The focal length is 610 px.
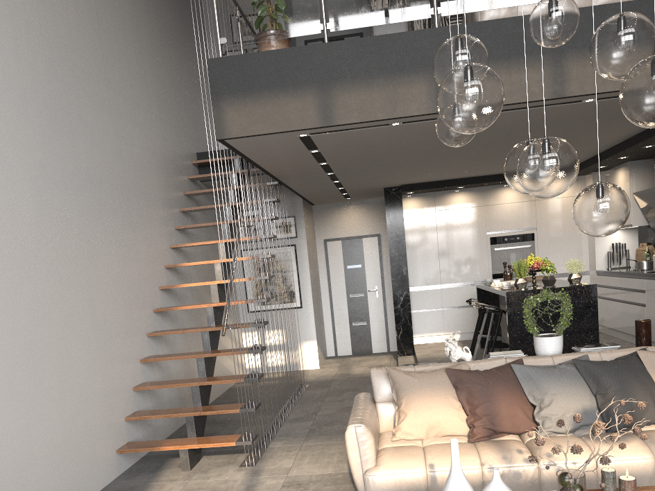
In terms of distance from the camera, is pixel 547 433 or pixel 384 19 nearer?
pixel 547 433

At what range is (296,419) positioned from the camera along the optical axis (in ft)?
20.6

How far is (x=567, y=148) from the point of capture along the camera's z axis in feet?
7.95

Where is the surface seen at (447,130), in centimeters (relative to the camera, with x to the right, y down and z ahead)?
(53, -50, 278)

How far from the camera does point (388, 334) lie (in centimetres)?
1051

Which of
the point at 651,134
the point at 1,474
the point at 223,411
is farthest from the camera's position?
the point at 651,134

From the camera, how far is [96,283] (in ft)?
16.7

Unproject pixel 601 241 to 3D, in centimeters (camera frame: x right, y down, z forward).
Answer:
(397, -5, 887)

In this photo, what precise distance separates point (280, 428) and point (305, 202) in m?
4.63

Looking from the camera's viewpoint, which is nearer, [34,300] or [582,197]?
[582,197]

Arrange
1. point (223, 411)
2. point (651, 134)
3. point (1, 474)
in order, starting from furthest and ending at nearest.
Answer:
1. point (651, 134)
2. point (223, 411)
3. point (1, 474)

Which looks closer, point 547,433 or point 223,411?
point 547,433

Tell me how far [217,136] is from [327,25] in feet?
3.86

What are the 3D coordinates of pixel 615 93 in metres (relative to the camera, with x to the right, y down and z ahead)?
(2.12, -1.11, 4.70)

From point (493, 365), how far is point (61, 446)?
3145mm

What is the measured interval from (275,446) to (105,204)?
263 cm

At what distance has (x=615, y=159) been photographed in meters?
7.71

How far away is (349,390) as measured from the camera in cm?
751

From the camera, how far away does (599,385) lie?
385 centimetres

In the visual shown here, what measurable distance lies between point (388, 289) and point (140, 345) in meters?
5.56

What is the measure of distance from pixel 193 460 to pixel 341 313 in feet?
19.0

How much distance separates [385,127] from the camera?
508 centimetres

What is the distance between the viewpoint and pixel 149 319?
6071 mm
